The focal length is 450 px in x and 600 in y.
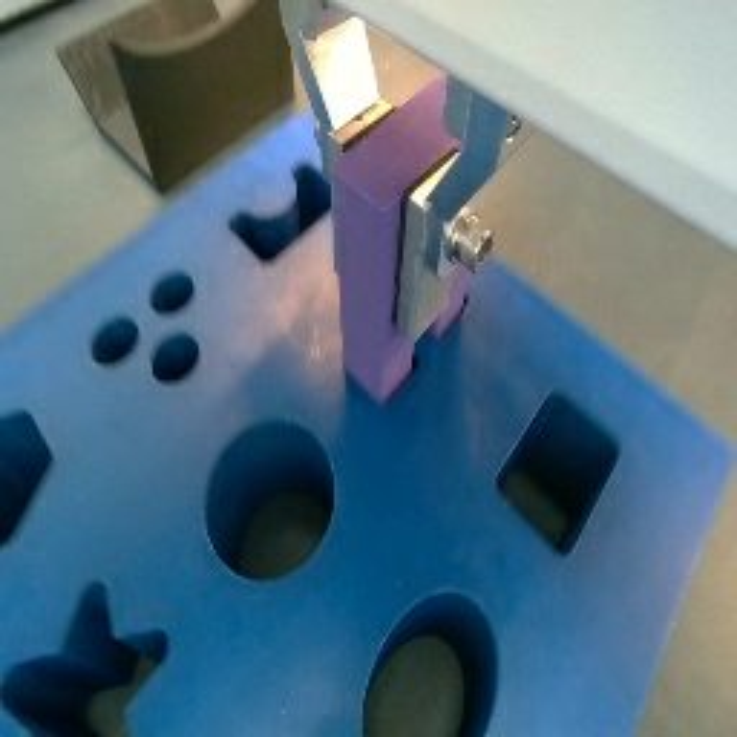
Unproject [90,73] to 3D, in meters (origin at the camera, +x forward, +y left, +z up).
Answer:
(0.308, 0.186, 0.155)

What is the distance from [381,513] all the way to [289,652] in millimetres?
42

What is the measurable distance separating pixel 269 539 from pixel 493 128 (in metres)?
0.147

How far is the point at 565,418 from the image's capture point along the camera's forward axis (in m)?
0.173

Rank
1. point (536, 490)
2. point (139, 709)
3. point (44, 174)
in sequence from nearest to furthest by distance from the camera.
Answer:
1. point (139, 709)
2. point (536, 490)
3. point (44, 174)

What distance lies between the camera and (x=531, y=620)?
13.4 cm

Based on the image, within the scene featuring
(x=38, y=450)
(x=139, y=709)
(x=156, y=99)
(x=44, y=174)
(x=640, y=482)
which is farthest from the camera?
(x=44, y=174)

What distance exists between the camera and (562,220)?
0.285 metres

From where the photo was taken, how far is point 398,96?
1.125 ft

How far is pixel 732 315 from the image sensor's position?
254 millimetres

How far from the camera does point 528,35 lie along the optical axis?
0.215ft

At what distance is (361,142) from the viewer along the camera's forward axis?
12.6 cm

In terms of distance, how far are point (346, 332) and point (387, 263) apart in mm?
38

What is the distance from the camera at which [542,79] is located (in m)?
0.065

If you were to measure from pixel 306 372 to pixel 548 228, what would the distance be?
0.189 meters

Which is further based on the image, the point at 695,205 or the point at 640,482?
the point at 640,482

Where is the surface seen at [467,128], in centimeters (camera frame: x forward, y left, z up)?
(9.8, -2.4, 4.0)

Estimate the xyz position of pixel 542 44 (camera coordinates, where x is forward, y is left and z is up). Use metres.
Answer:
(0.065, -0.026, 0.036)

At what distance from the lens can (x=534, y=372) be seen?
0.567 ft

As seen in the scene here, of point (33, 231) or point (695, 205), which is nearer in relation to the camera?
point (695, 205)

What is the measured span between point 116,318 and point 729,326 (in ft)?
1.030

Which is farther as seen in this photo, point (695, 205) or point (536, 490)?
point (536, 490)

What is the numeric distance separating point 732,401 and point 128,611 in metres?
0.281
